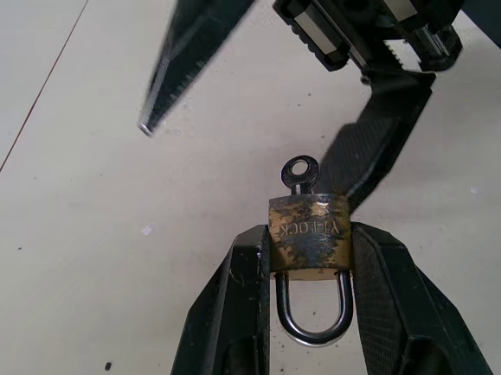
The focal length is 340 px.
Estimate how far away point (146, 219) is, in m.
0.190
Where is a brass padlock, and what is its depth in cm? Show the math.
Position in the image: (310, 232)
Edges: (308, 156), (313, 345)
Span in the image = √((313 - 308)² + (345 - 156)²) = 189 px
Actual span ≈ 5.4 cm
Distance = focal length × actual span / span in the image = 340 × 5.4 / 189 = 9.7 cm
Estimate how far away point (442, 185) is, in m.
0.193
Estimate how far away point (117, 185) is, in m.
0.204
